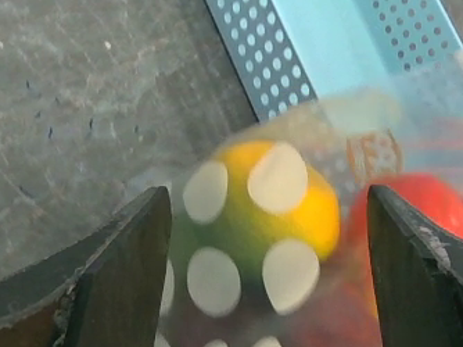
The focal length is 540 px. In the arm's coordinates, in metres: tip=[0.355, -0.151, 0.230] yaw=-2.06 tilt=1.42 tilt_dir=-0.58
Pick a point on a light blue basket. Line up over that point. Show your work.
Light blue basket: at (323, 2)
Going straight down, the gripper lands at: (73, 320)
Gap right in the picture ~ 0.191 m
Gap up in the picture ~ 0.327 m
Picture right, in the arm's axes = (cos(yaw), sin(yaw)) = (cos(-2.06), sin(-2.06)) = (-0.470, -0.883)
Picture up, in the arm's axes = (-sin(yaw), cos(yaw)) = (0.883, -0.470)
Move = gap right * picture right + gap up * picture up = 0.191 * (-0.470, -0.883) + 0.327 * (0.883, -0.470) = (0.199, -0.322) m
Goal = tip + move = (0.355, -0.151) + (0.199, -0.322) = (0.554, -0.473) m
Length of the move = sqrt(0.199**2 + (-0.322)**2) = 0.379 m
Already lined up (within 0.02 m)? 0.379 >= 0.02, so no
